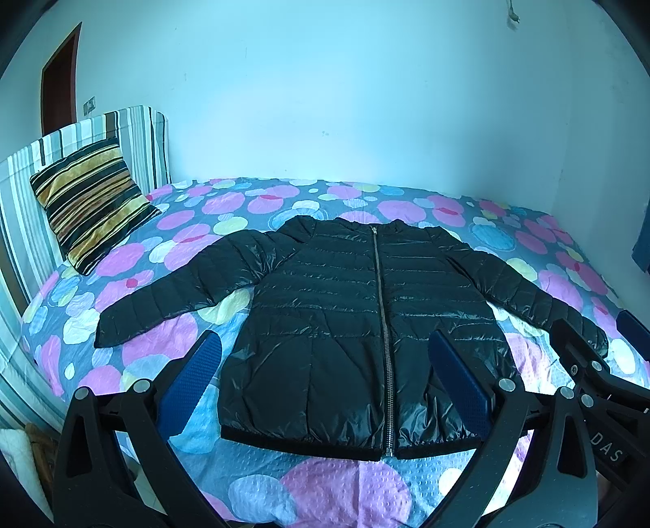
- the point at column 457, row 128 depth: 76.0 centimeters
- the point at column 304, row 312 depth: 35.9 centimeters
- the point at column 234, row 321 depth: 37.8 centimeters
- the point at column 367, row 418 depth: 22.2 centimeters
